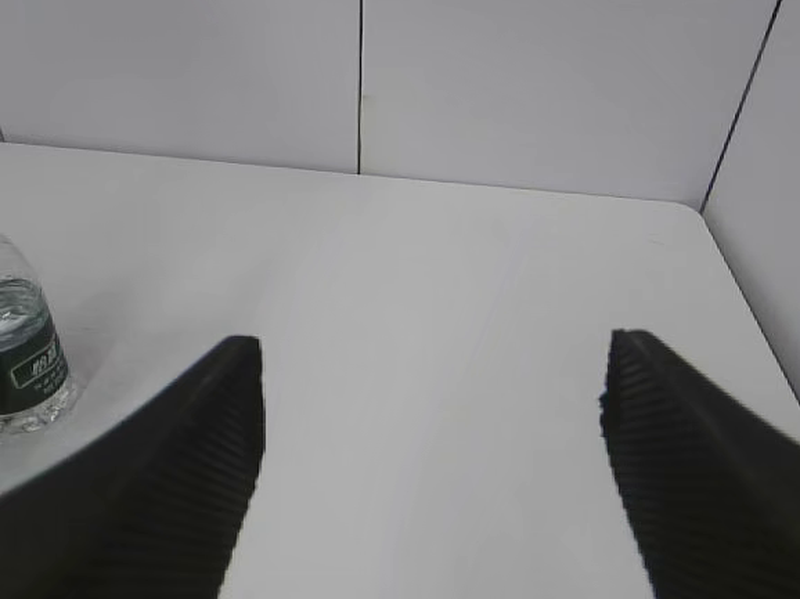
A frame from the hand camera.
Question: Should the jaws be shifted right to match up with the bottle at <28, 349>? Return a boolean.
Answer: False

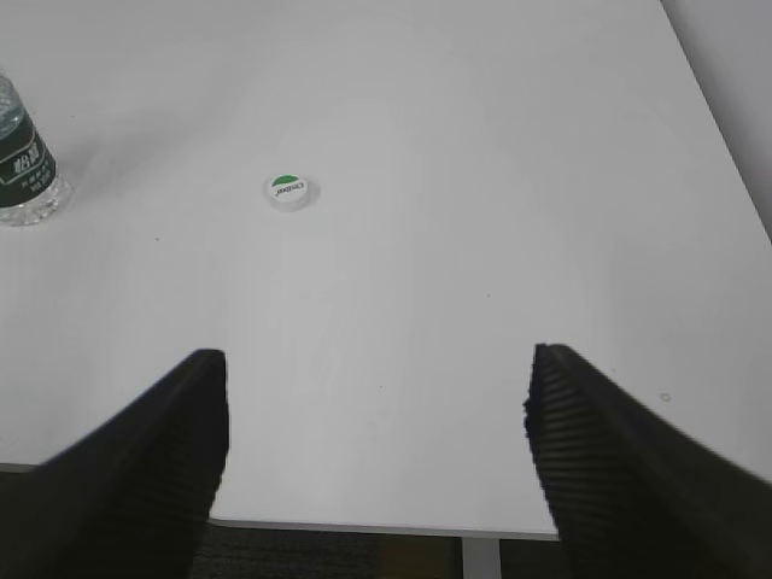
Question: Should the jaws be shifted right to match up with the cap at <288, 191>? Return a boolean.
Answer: False

